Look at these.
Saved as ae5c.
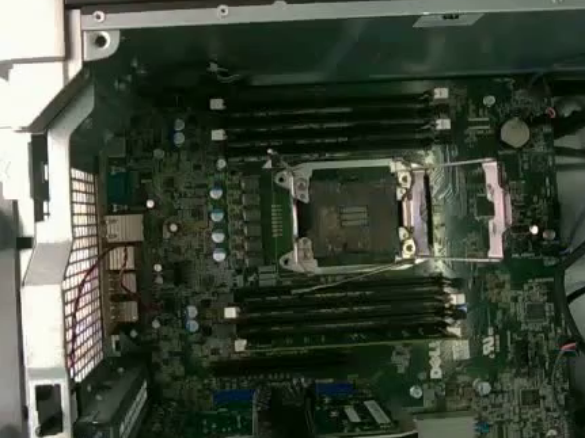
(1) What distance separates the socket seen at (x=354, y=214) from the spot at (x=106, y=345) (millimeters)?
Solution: It's about 180 mm.
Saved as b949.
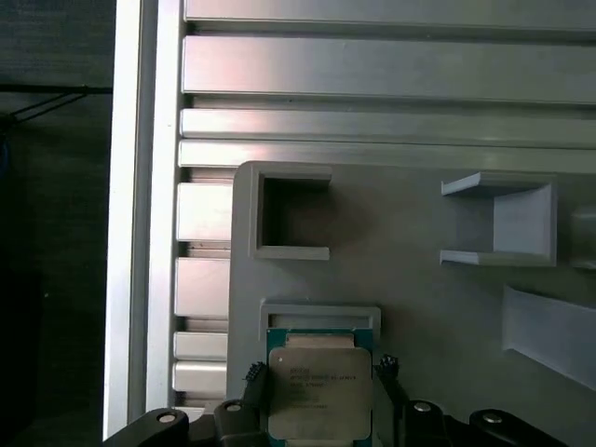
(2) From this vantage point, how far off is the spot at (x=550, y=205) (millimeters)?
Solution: Approximately 150 mm.
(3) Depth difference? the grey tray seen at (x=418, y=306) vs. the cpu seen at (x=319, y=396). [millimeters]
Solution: It's 37 mm deeper.
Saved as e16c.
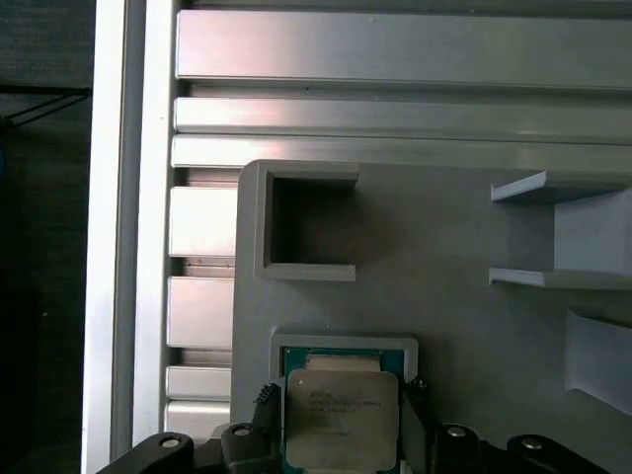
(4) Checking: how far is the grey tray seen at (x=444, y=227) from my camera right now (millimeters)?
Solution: That's 165 mm.
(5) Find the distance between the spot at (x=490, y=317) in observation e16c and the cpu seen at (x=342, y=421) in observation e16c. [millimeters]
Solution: 75 mm
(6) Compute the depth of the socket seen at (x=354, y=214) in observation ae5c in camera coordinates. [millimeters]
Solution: That's 367 mm.
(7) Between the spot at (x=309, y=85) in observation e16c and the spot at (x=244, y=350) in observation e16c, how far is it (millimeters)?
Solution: That's roughly 119 mm.
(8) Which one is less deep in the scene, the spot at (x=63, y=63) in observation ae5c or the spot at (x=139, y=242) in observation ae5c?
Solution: The spot at (x=63, y=63) in observation ae5c, by the look of it.
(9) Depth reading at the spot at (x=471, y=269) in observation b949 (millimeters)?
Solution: I'd estimate 189 mm.
